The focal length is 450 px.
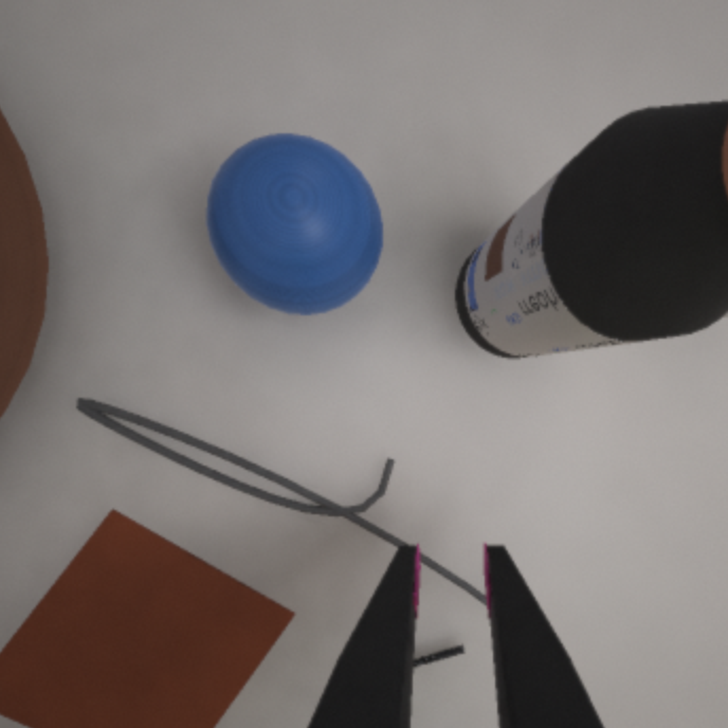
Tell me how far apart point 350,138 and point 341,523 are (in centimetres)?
15.9

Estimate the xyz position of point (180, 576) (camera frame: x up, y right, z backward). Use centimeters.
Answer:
(-8.5, -6.9, -18.3)

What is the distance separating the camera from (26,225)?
0.169 m

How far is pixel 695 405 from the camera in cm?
20.2

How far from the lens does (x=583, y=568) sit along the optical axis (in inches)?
7.66

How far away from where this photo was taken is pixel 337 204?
0.142m

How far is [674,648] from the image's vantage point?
19.5 centimetres

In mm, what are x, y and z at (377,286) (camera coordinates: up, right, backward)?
(30, 8, -196)

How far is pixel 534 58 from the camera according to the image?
0.206 metres

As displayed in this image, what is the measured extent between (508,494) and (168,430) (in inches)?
5.62

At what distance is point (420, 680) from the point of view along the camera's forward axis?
18.7 cm

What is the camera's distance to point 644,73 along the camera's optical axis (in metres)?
0.209
